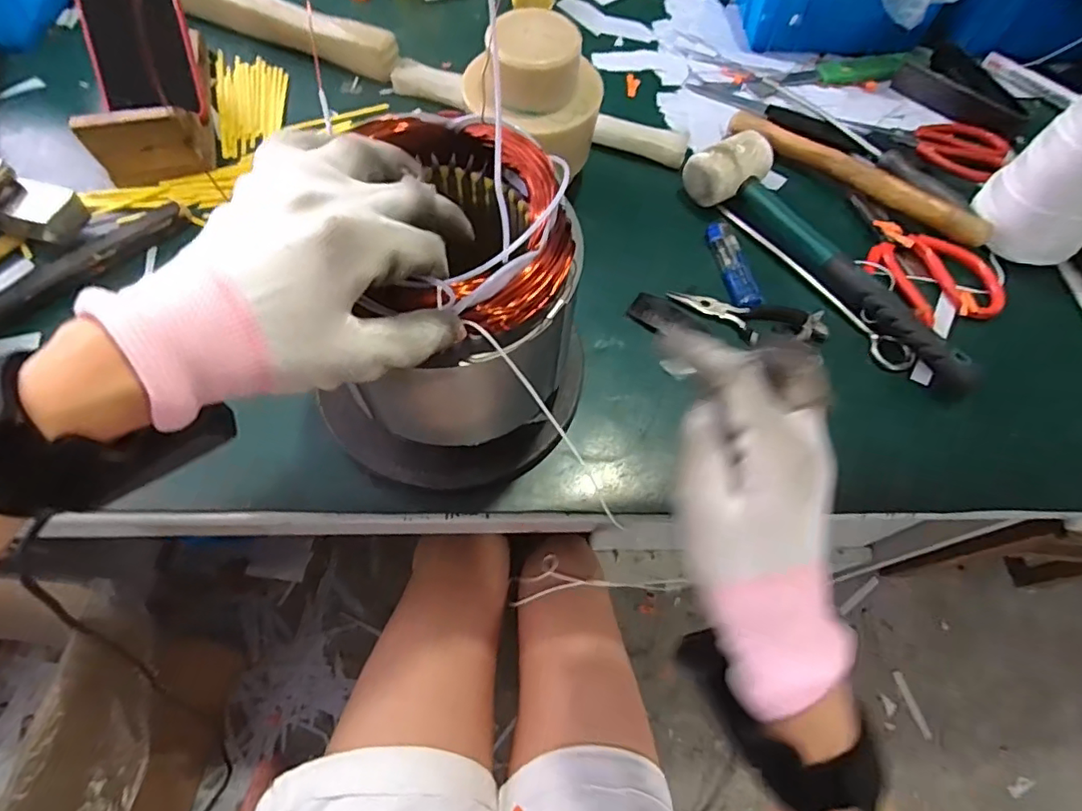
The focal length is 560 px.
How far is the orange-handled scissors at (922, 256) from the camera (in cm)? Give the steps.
Edge pixels: (852, 203), (1002, 278)
Physical span across the view ≈ 14.4 cm
Apparent span = sqrt((1002 - 852)^2 + (278 - 203)^2) = 168 px
Distance from the camera = focal length * physical span / apparent span = 560 * 14.4 / 168 = 48.0 cm
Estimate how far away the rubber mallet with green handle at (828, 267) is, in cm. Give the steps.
Edge pixels: (709, 146), (960, 397)
Physical span across the view ≈ 29.3 cm
Apparent span = sqrt((960 - 709)^2 + (397 - 146)^2) = 355 px
Distance from the camera = focal length * physical span / apparent span = 560 * 29.3 / 355 = 46.2 cm
